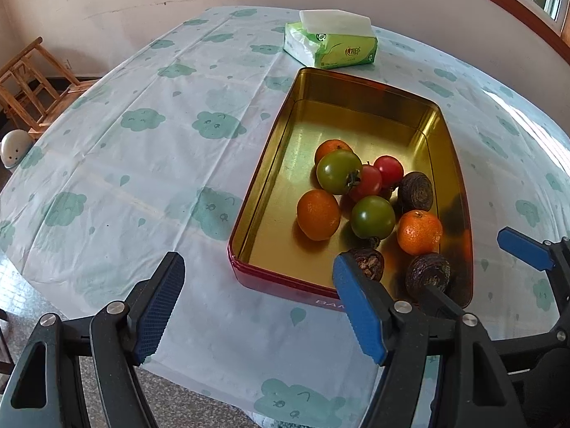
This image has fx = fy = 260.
[request] To slide the orange located at (318, 213) toward the dark brown fruit located at (429, 269), which way should I push it, left or right, from the camera's view?
[reply] Right
[request] Which half of the picture would contain the part of the tin tray located at (376, 117), left or right, after a flip that keeps the left and right edges where they are?
[reply] Right
[request] A curtain is raised over the photo from its bottom edge. Which of the dark brown fruit located at (429, 269) or the green tomato located at (339, 168) gets covered first?
[reply] The dark brown fruit
